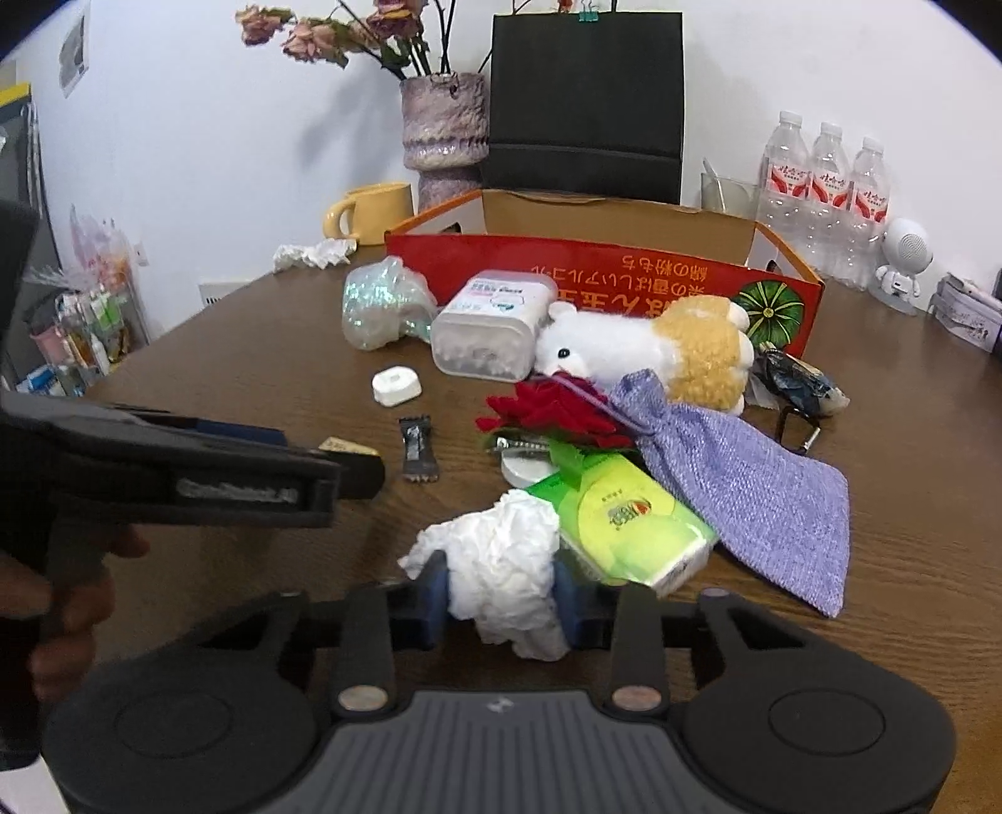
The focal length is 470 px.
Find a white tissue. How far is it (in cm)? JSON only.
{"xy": [502, 549], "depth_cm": 13.0}
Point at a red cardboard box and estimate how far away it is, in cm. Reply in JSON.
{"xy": [614, 255], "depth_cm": 28.9}
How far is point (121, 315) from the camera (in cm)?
124.2
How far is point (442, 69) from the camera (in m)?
0.47
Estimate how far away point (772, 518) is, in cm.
17.5
